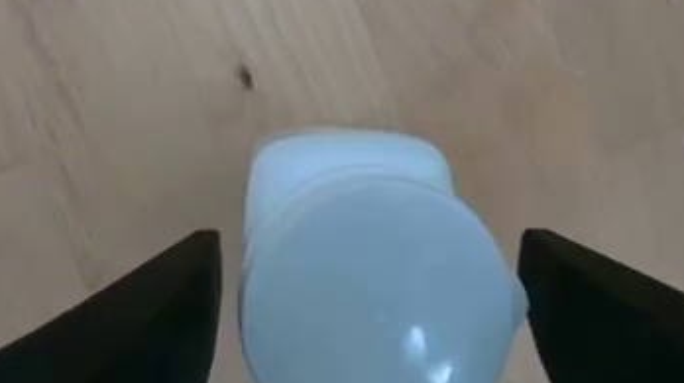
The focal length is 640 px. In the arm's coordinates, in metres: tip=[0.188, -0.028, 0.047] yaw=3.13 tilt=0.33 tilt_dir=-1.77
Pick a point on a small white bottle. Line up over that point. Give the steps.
Small white bottle: pixel (376, 293)
Where the gripper would land: (371, 254)
Error right in the image ≈ -0.004 m
Error up in the image ≈ 0.000 m
Image right, in the arm's axes = (cos(yaw), sin(yaw)) = (cos(3.13), sin(3.13)) = (-1.000, 0.012)
Image up, in the arm's axes = (-sin(yaw), cos(yaw)) = (-0.012, -1.000)
Move = error right · image right + error up · image up = -0.004 · (-1.000, 0.012) + 0.000 · (-0.012, -1.000) = (0.004, 0.000) m
New position = tip + move = (0.188, -0.028) + (0.004, 0.000) = (0.192, -0.028) m
Length of the move = √(0.004² + 0.000²) = 0.004 m
Lined up already (within 0.02 m)? 0.004 < 0.02, so yes
